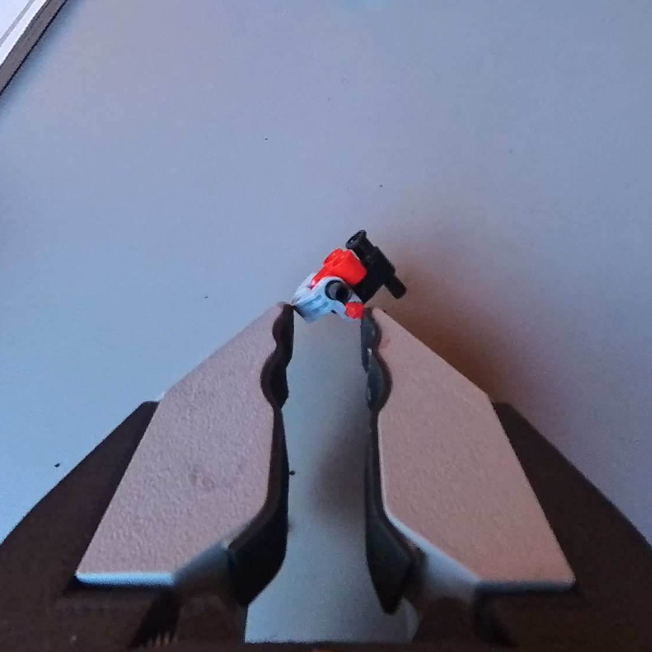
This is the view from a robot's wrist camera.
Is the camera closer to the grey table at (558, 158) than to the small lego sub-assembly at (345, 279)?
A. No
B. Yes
A

